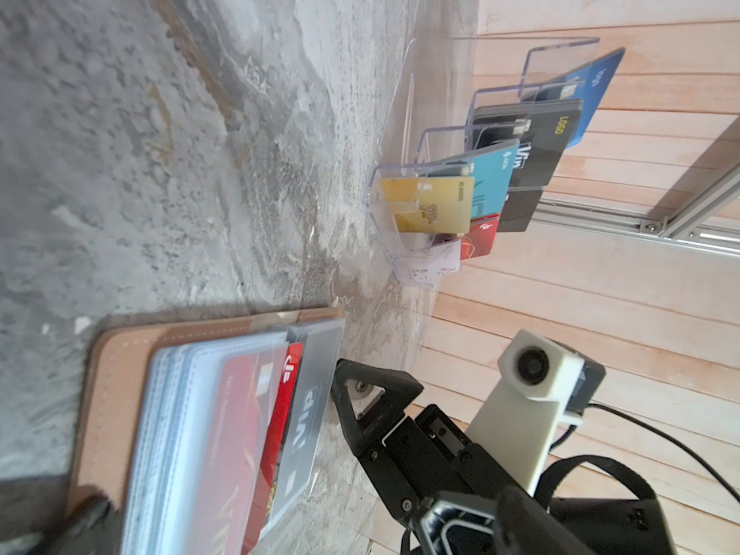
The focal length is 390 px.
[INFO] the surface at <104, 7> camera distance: 0.07 metres
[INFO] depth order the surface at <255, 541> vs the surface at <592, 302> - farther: the surface at <592, 302>
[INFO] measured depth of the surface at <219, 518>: 0.12 metres
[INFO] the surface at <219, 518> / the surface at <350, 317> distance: 0.16 metres
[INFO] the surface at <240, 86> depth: 0.11 metres
